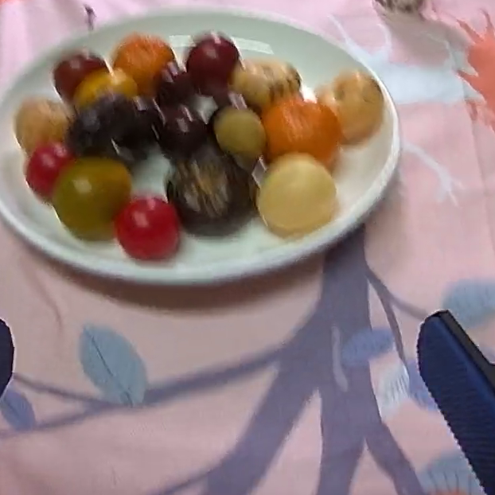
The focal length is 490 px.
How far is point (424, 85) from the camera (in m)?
0.35
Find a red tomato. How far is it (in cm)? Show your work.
Location: (146, 228)
Opposite edges: (115, 228), (179, 228)
Apparent size = 179 - 115 = 64 px
True size ≈ 3.1 cm
Depth = focal length × true size / apparent size = 490 × 3.1 / 64 = 23.7 cm
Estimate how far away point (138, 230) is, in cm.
22.6
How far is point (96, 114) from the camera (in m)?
0.24
